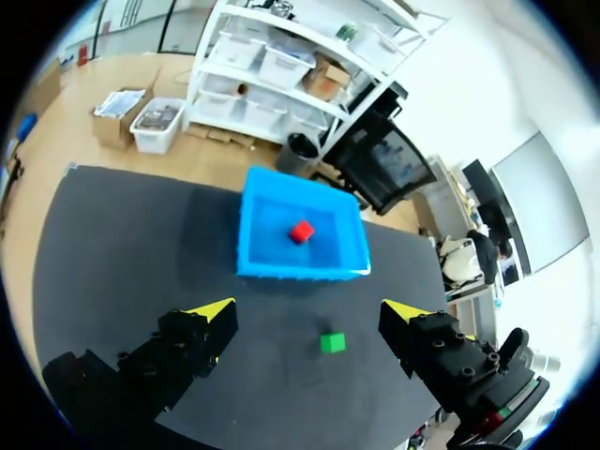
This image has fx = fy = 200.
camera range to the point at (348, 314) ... 0.36 m
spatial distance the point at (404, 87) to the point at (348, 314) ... 1.97 m
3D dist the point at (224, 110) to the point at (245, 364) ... 1.38 m
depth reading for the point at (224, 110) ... 1.06 m
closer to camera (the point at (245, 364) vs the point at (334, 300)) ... the point at (245, 364)
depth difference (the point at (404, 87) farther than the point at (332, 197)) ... 0.95 m
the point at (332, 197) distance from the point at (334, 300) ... 0.20 m
